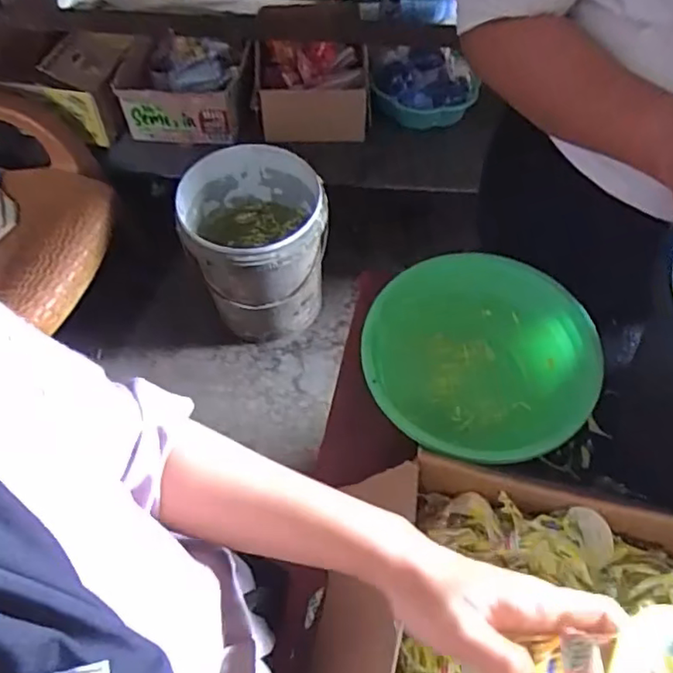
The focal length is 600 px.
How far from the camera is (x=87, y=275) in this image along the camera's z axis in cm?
129.0

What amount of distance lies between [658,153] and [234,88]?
1019 mm

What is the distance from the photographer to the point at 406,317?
2.169ft

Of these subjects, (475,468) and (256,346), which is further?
(256,346)

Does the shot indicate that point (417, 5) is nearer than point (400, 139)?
No

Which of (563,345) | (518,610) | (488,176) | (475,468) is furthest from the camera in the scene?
(488,176)

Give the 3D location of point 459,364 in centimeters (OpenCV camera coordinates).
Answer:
(13.7, 3.1, 66.6)

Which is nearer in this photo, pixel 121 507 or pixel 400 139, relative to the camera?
pixel 121 507

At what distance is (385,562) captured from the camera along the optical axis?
12.52 inches

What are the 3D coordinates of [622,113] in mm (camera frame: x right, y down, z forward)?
(226, -176, 479)

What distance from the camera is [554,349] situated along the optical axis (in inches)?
25.08

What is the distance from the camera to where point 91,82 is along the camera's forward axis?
1.29 metres

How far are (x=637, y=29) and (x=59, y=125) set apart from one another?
1.25 m

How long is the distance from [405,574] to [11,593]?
185 mm

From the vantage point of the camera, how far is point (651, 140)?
1.518 feet

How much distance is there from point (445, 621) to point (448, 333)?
41.6 cm

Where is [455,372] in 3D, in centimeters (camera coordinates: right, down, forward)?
(13.2, 4.1, 66.5)

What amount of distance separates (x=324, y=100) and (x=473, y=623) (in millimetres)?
1213

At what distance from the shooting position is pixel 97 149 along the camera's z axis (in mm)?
1415

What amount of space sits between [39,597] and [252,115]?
4.078 feet

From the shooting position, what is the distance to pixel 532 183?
134.6cm

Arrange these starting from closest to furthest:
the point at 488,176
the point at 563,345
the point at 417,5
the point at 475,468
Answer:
the point at 475,468 → the point at 563,345 → the point at 488,176 → the point at 417,5

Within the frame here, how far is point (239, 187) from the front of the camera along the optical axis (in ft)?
4.61
